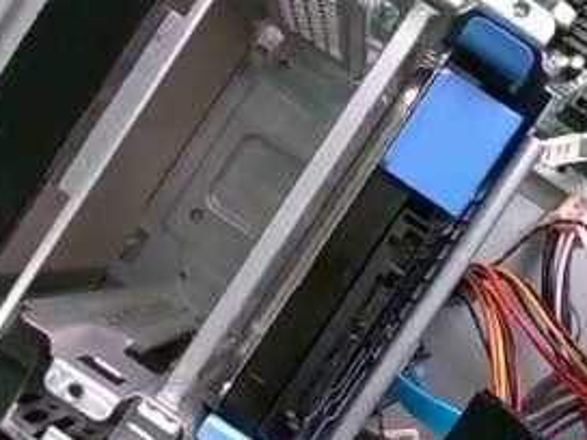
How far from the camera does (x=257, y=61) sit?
13.69 inches

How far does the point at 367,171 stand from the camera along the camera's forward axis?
0.635 ft

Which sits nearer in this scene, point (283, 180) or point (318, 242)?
point (318, 242)

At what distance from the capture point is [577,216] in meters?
0.319

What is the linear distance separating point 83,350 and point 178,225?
0.468 feet

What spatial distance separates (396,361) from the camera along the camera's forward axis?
0.644 feet

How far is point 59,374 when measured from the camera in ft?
0.625

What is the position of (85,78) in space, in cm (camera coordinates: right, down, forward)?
(-4.2, -2.9, 17.7)

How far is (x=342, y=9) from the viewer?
252 mm

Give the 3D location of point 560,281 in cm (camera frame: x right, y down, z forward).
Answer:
(9.6, 2.2, 30.4)

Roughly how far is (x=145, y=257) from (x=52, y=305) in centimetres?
13.0

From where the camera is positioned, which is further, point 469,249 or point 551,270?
point 551,270

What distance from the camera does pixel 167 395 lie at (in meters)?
0.193

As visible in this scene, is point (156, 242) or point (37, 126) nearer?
point (37, 126)

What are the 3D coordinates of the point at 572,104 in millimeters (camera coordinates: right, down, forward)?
(103, -42, 313)

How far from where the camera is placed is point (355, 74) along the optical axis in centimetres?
32.8

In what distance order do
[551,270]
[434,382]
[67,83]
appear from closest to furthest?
[67,83]
[551,270]
[434,382]

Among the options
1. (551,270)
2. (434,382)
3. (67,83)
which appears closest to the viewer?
(67,83)

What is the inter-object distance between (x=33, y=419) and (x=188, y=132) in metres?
0.164

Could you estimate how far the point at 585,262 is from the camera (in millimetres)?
329

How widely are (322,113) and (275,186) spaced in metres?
0.035

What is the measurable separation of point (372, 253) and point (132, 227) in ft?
0.495

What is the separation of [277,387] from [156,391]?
28 millimetres
